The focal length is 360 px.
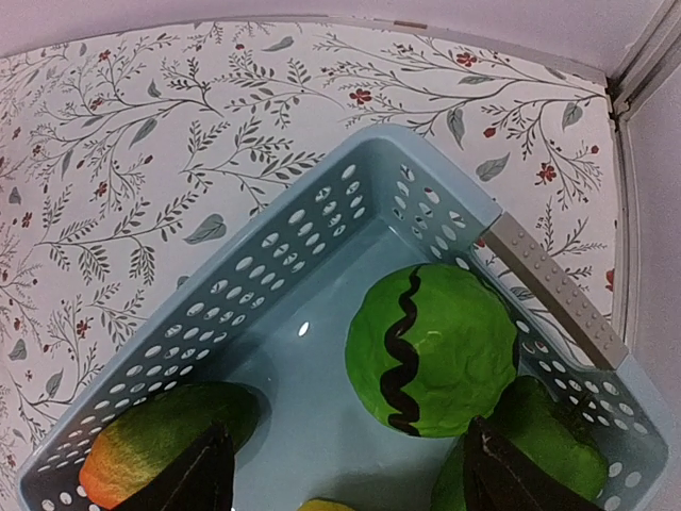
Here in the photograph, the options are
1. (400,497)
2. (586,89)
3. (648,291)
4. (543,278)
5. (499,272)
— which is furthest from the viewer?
(586,89)

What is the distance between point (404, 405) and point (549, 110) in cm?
23.5

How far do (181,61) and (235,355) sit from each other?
0.259m

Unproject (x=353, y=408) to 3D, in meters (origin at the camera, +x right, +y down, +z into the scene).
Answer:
(0.007, 0.088, 0.193)

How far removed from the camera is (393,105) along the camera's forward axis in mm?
240

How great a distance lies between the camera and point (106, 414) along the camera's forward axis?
0.483 feet

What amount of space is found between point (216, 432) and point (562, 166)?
0.834 ft

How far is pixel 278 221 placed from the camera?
144 mm

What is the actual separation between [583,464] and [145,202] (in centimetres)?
30.9

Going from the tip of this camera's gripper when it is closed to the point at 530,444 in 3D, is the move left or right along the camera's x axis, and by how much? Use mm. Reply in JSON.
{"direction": "right", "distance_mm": 76}

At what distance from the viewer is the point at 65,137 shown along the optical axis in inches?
10.79

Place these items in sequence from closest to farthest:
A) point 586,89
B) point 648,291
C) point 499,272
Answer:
point 499,272, point 648,291, point 586,89

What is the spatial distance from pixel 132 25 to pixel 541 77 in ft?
1.399

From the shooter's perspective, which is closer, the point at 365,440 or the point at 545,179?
the point at 365,440

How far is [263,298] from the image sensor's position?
0.633 ft

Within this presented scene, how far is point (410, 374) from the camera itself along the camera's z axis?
0.125 metres

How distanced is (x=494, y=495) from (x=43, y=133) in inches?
17.98

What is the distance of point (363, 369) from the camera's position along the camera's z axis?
13.9 cm

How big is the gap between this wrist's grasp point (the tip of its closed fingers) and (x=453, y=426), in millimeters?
57

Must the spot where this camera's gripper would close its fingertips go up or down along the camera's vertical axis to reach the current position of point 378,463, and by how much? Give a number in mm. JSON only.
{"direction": "down", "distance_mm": 68}

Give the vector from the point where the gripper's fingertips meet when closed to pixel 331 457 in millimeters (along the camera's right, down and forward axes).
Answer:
(-7, 65, 94)

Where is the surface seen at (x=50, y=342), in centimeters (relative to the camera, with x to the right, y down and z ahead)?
(-23.9, 7.3, 22.5)

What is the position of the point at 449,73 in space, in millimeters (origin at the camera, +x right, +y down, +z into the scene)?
(81, -135, 243)

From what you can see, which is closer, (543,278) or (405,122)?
(543,278)

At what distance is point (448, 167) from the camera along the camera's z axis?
0.444 feet

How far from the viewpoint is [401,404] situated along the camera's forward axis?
0.128 meters

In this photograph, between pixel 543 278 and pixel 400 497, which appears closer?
pixel 543 278
